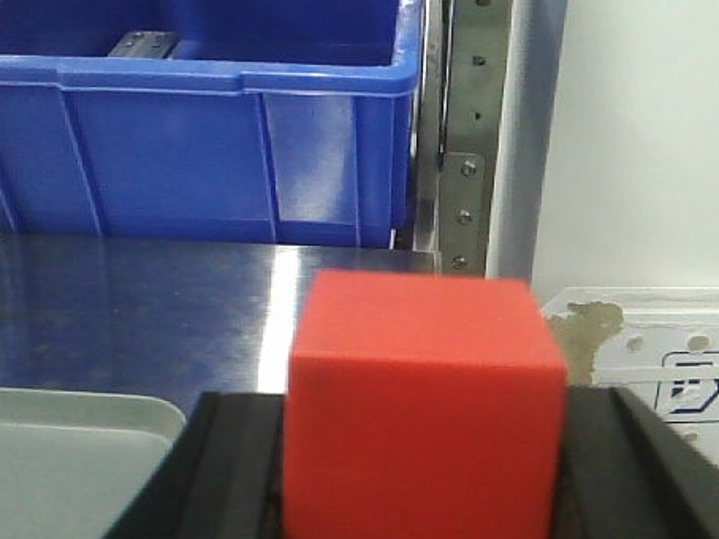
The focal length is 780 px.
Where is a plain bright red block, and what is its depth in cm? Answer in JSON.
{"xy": [425, 395], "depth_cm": 8.9}
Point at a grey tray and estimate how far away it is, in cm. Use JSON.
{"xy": [21, 474], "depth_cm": 37.7}
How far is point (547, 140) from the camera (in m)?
0.752
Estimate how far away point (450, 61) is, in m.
0.635
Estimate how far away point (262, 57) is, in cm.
94.3
